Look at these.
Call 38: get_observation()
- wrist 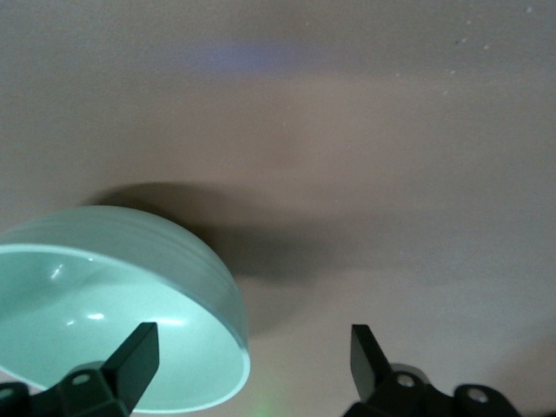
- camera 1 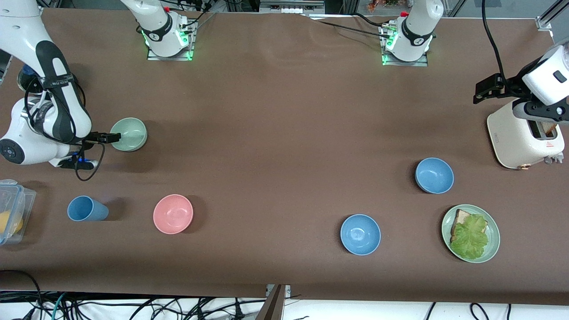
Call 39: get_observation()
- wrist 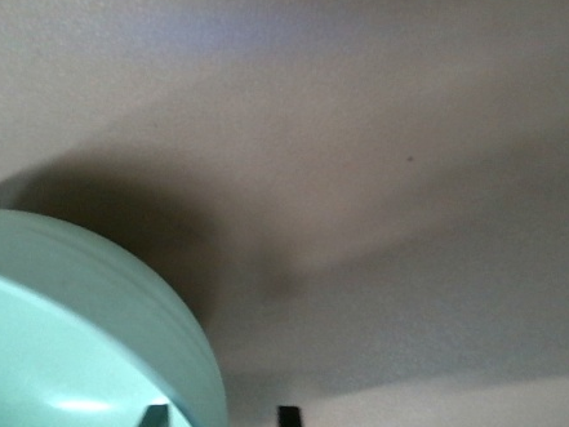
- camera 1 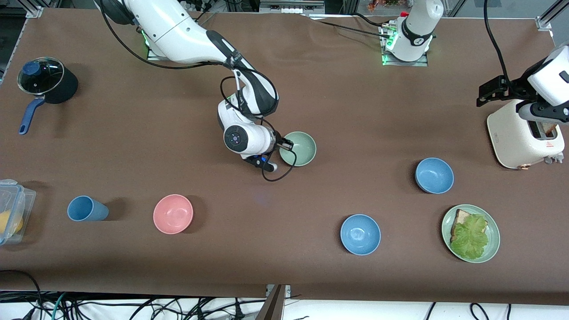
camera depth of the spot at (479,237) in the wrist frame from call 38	6.8 in
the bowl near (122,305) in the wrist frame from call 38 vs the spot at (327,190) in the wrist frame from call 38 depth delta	1.7 in
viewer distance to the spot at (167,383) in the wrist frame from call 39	4.3 in
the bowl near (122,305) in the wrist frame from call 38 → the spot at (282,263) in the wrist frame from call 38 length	4.1 in
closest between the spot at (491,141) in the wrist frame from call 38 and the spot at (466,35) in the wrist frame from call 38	the spot at (466,35) in the wrist frame from call 38
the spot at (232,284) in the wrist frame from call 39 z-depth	6.4 in
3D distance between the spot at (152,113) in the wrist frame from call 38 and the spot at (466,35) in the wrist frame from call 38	4.9 in
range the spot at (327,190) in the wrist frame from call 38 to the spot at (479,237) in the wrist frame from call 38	3.4 in
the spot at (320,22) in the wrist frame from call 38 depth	4.7 in
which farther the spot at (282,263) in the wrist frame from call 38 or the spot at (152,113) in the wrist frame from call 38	the spot at (282,263) in the wrist frame from call 38
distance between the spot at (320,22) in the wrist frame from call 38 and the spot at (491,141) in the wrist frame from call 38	3.4 in
